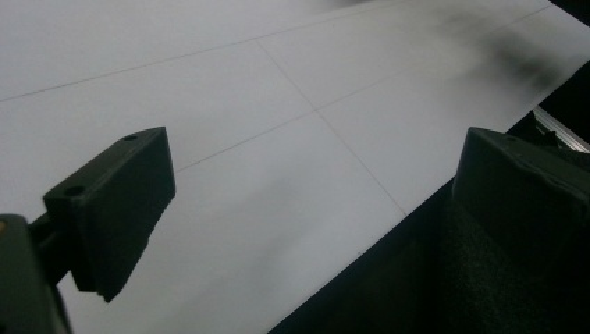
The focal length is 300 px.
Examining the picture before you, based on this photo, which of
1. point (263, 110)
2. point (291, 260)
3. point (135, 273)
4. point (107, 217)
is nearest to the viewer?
point (107, 217)

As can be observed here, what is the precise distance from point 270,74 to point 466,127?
192mm

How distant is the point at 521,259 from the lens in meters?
0.070

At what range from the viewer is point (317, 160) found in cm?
22.2

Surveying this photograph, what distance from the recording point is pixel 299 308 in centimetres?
16.6

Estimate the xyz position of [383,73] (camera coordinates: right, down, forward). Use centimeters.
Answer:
(8.7, -9.3, 29.6)

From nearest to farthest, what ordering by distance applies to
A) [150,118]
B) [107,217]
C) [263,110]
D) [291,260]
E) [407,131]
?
[107,217]
[291,260]
[150,118]
[263,110]
[407,131]

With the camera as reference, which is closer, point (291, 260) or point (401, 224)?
point (291, 260)

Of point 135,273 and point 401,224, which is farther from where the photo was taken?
point 401,224

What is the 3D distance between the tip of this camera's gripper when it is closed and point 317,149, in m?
0.120

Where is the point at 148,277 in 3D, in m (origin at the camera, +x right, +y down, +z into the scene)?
(-0.076, 0.057, 0.155)

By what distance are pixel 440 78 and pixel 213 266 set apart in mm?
290

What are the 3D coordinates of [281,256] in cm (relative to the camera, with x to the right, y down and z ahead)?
(-0.8, 5.3, 17.8)

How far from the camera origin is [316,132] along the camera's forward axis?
9.25 inches

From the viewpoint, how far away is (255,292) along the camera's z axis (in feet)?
0.538

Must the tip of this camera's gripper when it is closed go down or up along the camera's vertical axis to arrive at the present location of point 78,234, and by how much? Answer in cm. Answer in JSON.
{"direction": "down", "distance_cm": 1.8}

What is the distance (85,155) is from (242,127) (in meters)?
0.098

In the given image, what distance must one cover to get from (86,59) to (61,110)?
4.9cm

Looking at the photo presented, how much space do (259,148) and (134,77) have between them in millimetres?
105

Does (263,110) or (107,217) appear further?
(263,110)

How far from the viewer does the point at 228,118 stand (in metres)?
0.220

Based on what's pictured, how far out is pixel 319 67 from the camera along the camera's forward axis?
0.275 metres

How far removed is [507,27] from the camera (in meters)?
0.425

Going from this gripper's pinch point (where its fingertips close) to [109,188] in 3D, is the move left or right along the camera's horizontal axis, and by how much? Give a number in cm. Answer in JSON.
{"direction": "left", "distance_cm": 4.5}

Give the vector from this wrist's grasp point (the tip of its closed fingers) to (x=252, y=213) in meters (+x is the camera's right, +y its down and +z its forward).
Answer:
(-0.031, 0.033, 0.080)

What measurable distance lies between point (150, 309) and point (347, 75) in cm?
23.6

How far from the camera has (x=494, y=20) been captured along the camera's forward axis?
1.402 ft
